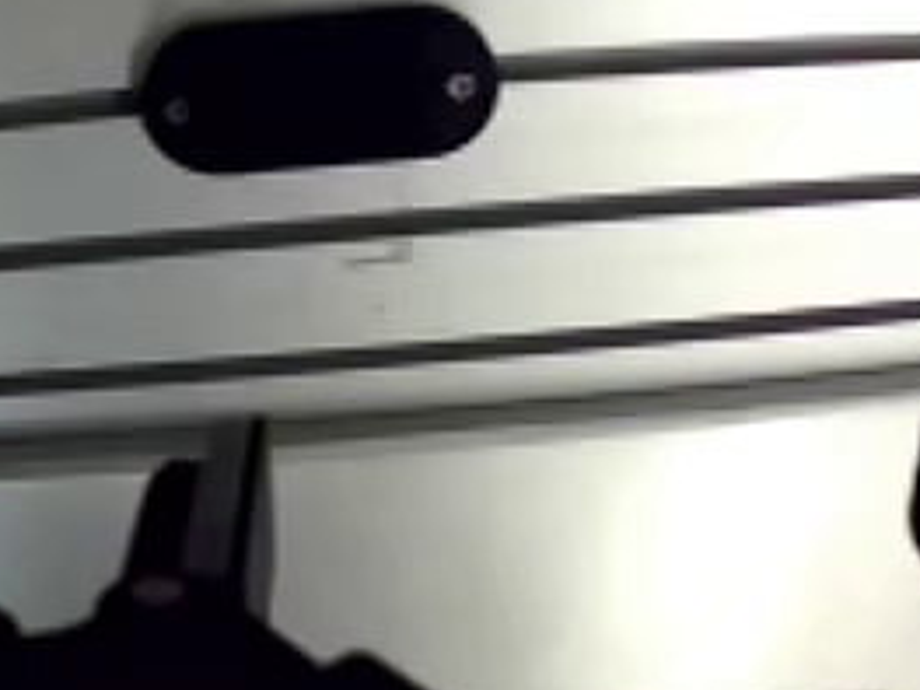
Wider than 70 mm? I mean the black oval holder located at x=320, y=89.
no
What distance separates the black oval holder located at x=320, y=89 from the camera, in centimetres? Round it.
38
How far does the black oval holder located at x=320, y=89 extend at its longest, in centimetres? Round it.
10
